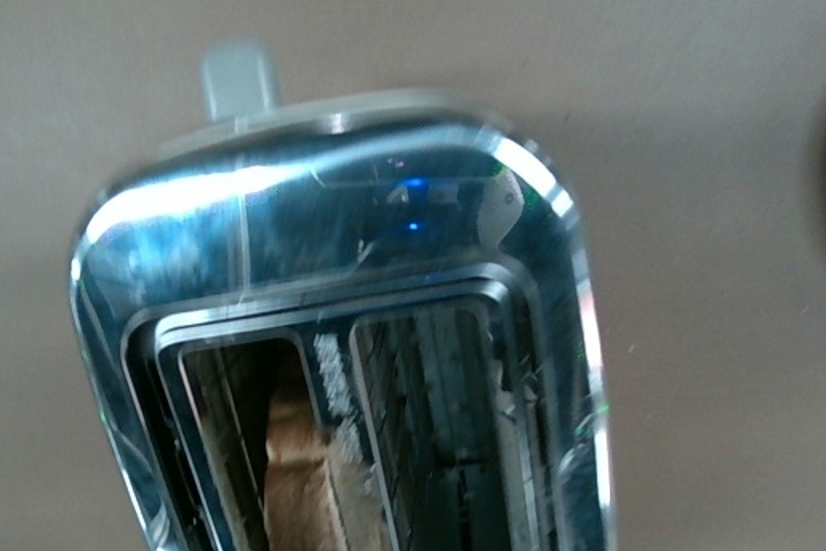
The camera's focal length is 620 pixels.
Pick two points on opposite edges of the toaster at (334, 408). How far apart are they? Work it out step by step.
True size ≈ 14.9 cm
Edges: (110, 444), (600, 367)
Apparent size = √((600 − 110)² + (444 − 367)²) = 496 px
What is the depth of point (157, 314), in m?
0.18
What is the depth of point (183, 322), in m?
0.18
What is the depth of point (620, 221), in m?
0.33
